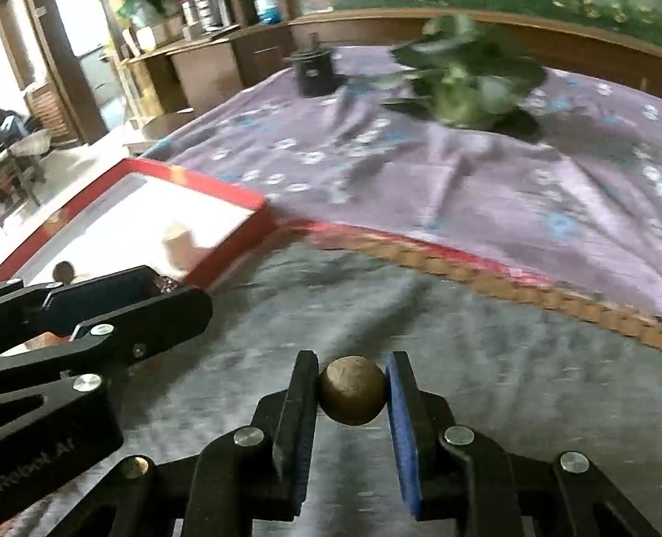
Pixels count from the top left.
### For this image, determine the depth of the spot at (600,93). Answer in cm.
39.1 centimeters

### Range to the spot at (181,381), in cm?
20.1 centimeters

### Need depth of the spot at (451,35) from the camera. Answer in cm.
30.3 centimeters

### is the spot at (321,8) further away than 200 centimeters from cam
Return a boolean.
false

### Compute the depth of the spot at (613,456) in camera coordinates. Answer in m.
0.126 meters

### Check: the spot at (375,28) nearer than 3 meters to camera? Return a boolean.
true

